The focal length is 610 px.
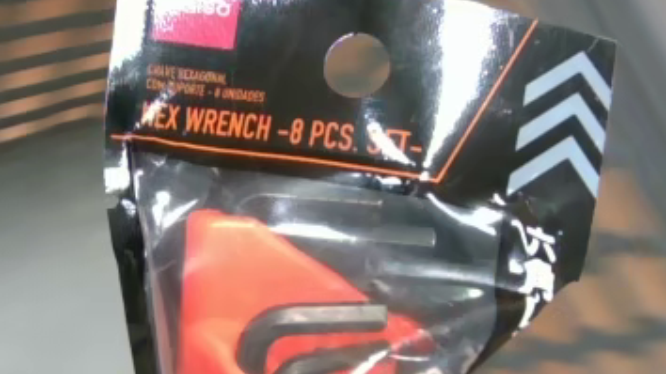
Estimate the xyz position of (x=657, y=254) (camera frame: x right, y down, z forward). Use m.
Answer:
(0.113, 0.024, 0.224)

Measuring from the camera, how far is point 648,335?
0.747ft

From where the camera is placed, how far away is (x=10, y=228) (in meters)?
0.289

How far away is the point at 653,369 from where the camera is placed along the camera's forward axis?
227 millimetres

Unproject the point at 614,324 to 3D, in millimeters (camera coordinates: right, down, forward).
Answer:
(103, 51, 233)

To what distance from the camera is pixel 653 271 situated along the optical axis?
0.740ft

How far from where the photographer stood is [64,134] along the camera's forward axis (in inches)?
12.65

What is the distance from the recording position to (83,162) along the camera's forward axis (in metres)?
0.325

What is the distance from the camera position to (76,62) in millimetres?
274

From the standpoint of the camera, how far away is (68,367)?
0.931 feet

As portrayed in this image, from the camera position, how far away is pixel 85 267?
1.009ft
